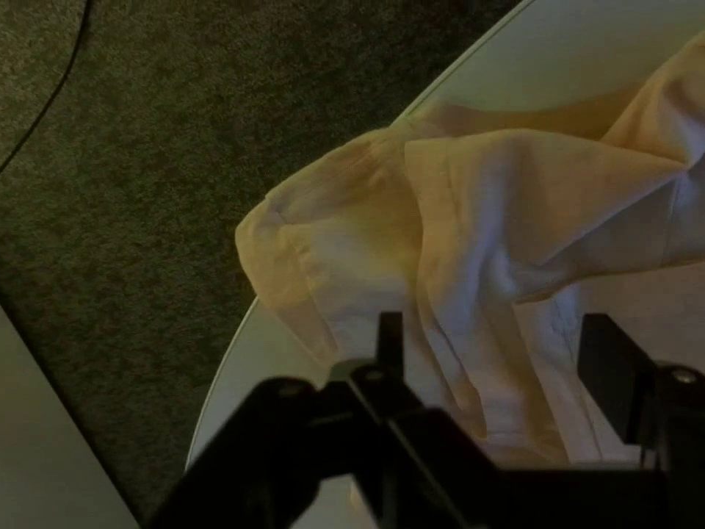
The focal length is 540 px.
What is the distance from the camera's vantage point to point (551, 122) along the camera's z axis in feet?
0.754

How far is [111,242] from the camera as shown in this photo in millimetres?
1329

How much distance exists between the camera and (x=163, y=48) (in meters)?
1.079

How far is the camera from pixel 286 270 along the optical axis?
0.919 feet

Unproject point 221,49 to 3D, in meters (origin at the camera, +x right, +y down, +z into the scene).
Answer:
(-0.244, -0.404, 1.039)

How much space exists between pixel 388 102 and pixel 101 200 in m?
0.727

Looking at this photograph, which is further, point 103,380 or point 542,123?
point 103,380

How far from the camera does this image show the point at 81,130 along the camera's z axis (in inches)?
48.30

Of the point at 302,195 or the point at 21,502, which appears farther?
the point at 21,502

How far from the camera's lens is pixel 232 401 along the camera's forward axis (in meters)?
0.368

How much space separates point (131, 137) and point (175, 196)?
0.150 metres

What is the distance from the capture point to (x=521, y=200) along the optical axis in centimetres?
22.7

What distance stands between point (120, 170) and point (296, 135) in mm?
441

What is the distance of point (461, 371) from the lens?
264 mm

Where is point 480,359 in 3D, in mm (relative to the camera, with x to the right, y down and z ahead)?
(63, 47, 261)

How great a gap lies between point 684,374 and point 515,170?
0.403ft

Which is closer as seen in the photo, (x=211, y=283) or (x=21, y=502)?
(x=211, y=283)

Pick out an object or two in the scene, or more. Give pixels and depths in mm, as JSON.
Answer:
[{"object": "carpet", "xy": [144, 308], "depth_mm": 1380}]
